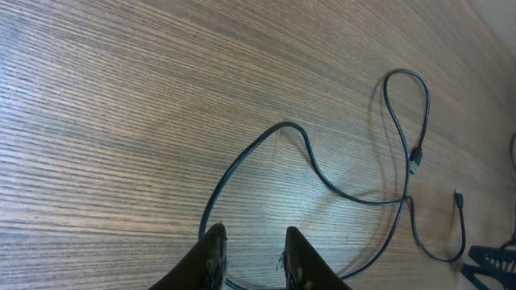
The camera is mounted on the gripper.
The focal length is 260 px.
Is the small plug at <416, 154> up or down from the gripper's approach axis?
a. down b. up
a. down
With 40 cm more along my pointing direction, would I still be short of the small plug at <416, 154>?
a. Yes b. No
b. No
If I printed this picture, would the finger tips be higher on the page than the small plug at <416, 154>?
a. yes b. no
b. no
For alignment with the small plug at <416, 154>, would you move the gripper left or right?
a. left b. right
b. right
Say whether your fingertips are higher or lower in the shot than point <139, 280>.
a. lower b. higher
b. higher
